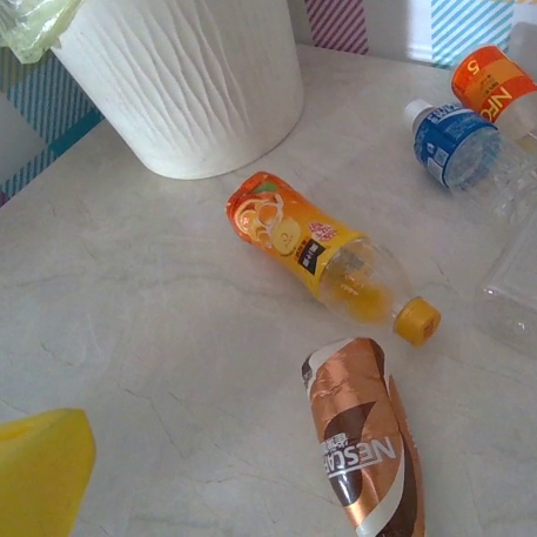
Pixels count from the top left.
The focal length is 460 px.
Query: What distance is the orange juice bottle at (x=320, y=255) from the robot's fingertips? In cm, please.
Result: 25.1 cm
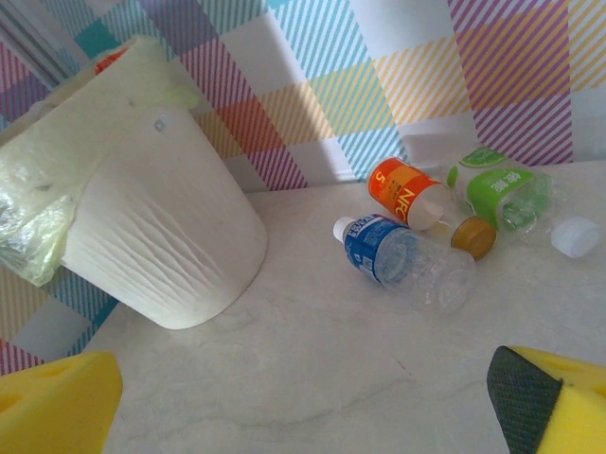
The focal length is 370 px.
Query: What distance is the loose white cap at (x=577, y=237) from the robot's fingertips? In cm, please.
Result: 30.2 cm
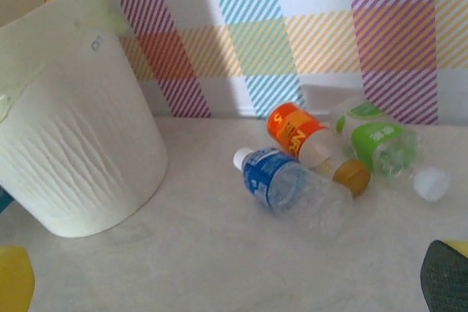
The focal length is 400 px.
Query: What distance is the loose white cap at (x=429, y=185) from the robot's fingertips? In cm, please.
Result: 36.5 cm
